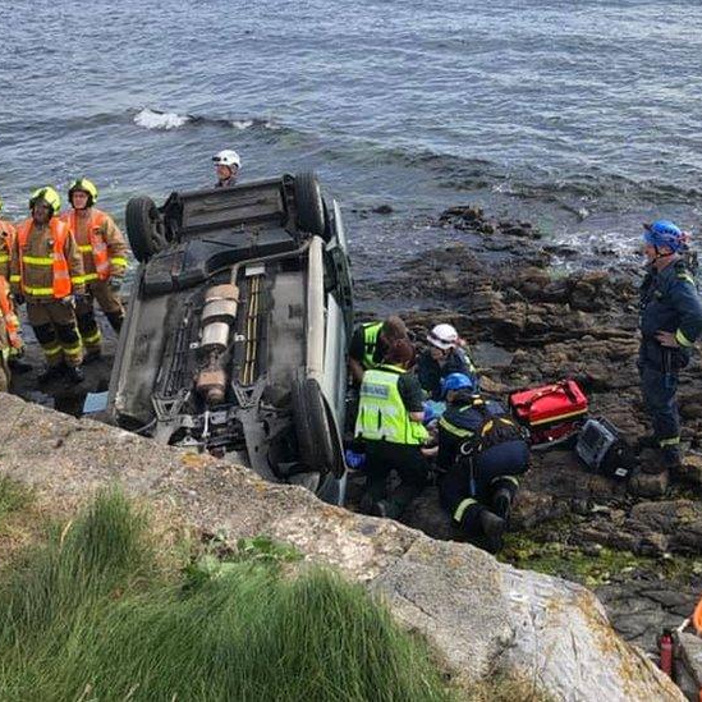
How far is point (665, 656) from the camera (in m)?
5.004
